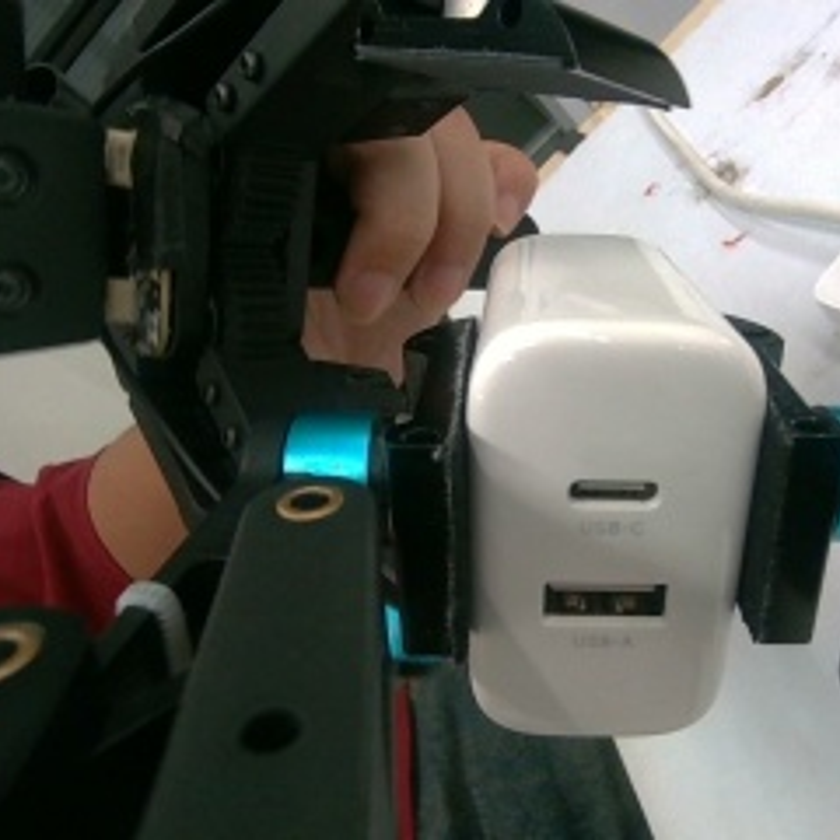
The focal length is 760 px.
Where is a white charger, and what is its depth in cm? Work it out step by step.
Position in the image: (614, 379)
Edge pixels: (474, 484), (750, 484)
Size in the image = 750 - 474 = 276 px
True size ≈ 3.2 cm
Distance from the camera = focal length * true size / size in the image = 760 * 3.2 / 276 = 8.8 cm
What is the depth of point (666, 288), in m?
0.095
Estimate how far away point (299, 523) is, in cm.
7.2
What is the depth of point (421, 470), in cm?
8.4
